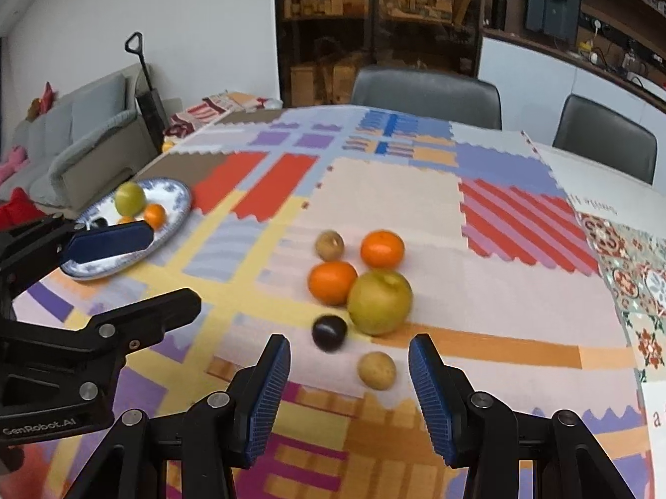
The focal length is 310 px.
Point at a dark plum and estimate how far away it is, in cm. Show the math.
Position in the image: (329, 332)
Edge pixels: (322, 351), (334, 315)
Apparent size = sqrt((334 - 322)^2 + (351 - 315)^2) = 38 px
True size ≈ 2.8 cm
Depth = focal length * true size / apparent size = 310 * 2.8 / 38 = 22.8 cm
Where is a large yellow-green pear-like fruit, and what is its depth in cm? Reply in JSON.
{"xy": [380, 301], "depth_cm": 20.7}
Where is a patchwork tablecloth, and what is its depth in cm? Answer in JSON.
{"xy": [385, 196], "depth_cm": 37.6}
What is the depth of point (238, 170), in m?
0.430
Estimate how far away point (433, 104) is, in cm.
63.1
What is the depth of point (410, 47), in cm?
106.5
